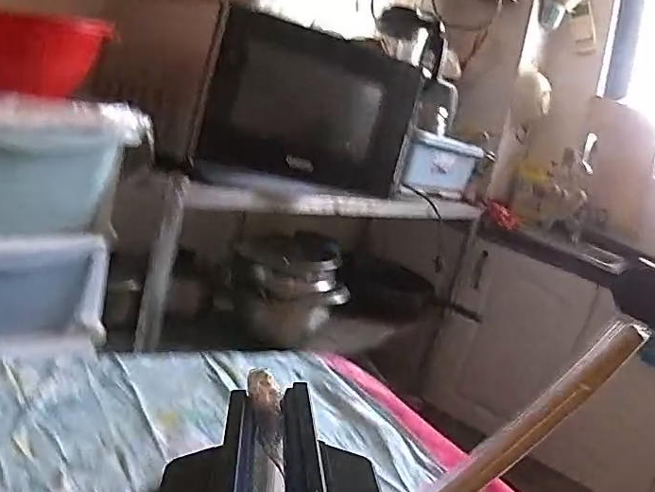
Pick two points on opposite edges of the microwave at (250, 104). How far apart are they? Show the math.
Physical size ≈ 24.9 cm
Edge pixels: (233, 169), (275, 16)
Size in pixels = √((275 − 233)² + (169 − 16)²) = 159 px
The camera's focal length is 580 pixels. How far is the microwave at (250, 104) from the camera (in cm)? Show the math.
Distance = focal length × physical size ÷ size in pixels = 580 × 24.9 ÷ 159 = 90.8 cm
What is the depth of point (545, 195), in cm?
186.2
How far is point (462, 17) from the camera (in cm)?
180.8
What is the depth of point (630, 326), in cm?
17.8
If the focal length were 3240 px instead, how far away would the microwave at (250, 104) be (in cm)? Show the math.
Distance = focal length × physical size ÷ size in pixels = 3240 × 24.9 ÷ 159 = 507.4 cm
